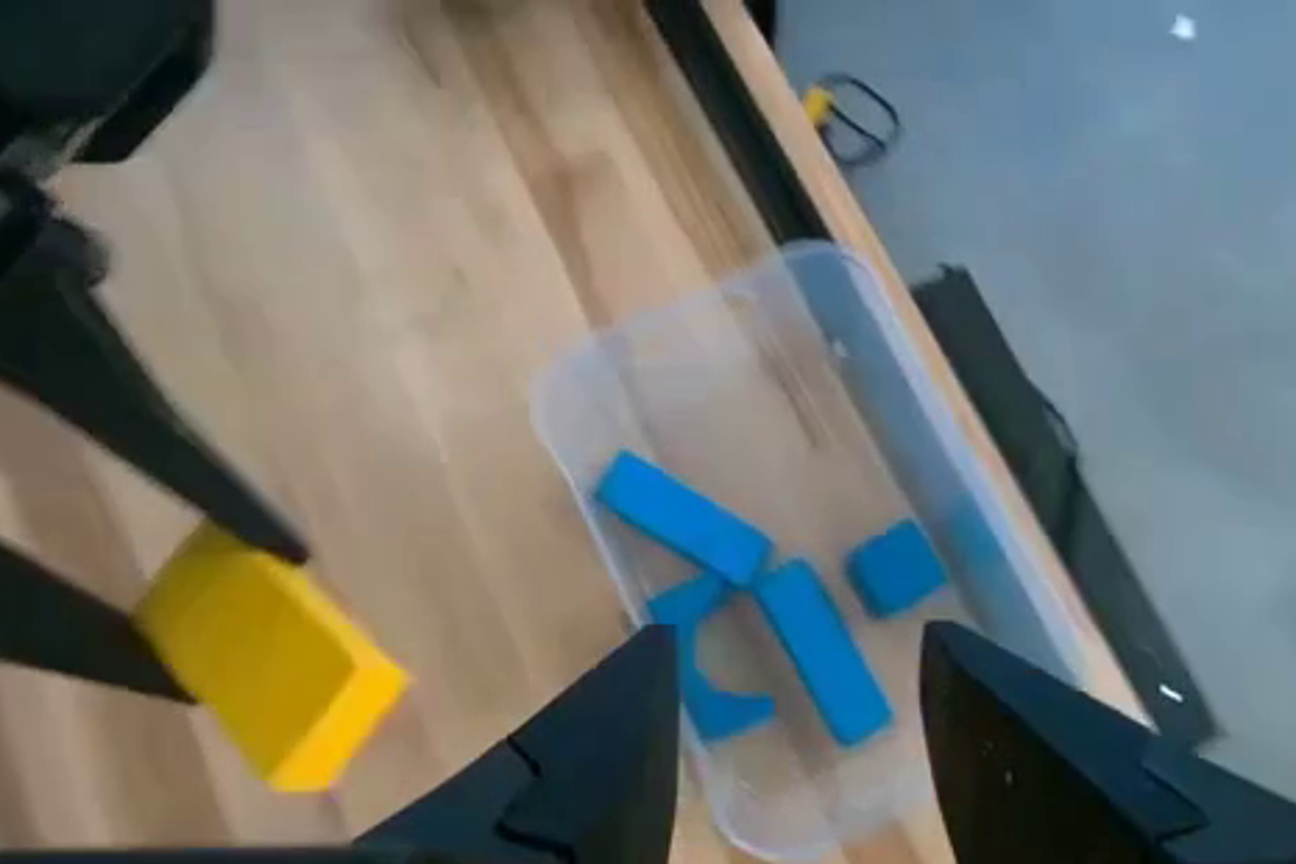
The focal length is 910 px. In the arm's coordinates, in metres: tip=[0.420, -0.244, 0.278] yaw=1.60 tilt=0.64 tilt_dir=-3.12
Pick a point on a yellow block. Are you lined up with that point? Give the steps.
Yellow block: at (296, 681)
Spot straight below the gripper: (748, 733)
Gap right in the image ≈ -0.092 m
Gap up in the image ≈ 0.002 m
Image right, in the arm's axes = (cos(yaw), sin(yaw)) = (cos(1.60), sin(1.60)) = (-0.029, 1.000)
Image up, in the arm's axes = (-sin(yaw), cos(yaw)) = (-1.000, -0.029)
Move = gap right · image right + gap up · image up = -0.092 · (-0.029, 1.000) + 0.002 · (-1.000, -0.029) = (0.001, -0.092) m
New position = tip + move = (0.420, -0.244) + (0.001, -0.092) = (0.421, -0.336) m
Length of the move = √(0.001² + (-0.092)²) = 0.092 m
Lined up (within 0.02 m)? 0.092 ≥ 0.02, so no
